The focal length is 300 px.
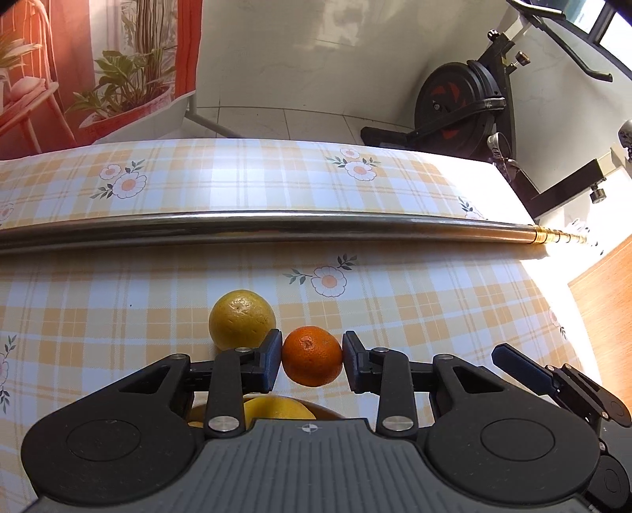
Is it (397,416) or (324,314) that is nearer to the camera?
(397,416)

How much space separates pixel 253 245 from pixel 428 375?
197 mm

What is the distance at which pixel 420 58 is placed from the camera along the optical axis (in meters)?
1.06

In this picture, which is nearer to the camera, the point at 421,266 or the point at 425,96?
the point at 421,266

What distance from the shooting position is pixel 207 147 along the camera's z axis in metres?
0.32

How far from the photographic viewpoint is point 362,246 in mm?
282

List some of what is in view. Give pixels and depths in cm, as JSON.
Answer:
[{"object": "checked floral tablecloth", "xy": [434, 308], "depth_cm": 26.4}, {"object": "long steel pole", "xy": [276, 225], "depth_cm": 24.3}, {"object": "yellow citrus", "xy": [242, 320], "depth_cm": 17.7}]

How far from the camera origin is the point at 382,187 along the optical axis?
0.34m

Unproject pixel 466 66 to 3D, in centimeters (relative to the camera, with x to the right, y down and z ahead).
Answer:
(60.8, -78.4, 83.5)

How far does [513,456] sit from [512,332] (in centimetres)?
29.7

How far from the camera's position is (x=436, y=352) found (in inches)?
9.46

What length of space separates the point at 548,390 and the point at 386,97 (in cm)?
145.5

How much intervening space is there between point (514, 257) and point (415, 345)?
22.5 centimetres

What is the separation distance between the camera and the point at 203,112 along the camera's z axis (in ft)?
3.65

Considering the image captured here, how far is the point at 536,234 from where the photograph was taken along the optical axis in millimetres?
340

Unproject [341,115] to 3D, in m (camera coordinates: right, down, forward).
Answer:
(0.153, -0.753, 1.327)

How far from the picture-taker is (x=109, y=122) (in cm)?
65.3

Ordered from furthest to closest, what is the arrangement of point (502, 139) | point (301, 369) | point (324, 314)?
point (502, 139), point (324, 314), point (301, 369)
